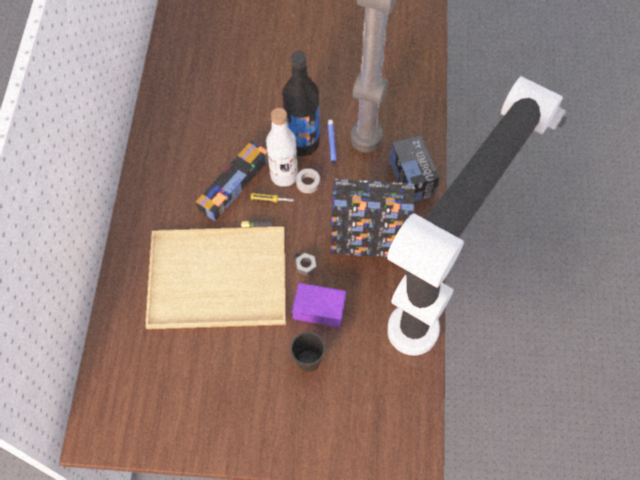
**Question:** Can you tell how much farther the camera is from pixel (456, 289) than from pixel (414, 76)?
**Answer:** 0.45 m.

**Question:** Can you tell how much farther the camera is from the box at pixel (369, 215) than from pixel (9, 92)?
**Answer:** 0.26 m.

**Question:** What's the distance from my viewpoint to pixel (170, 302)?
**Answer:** 1.67 m.

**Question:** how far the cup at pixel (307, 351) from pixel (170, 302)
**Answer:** 0.30 m.

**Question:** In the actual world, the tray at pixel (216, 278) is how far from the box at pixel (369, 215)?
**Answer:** 0.36 m.

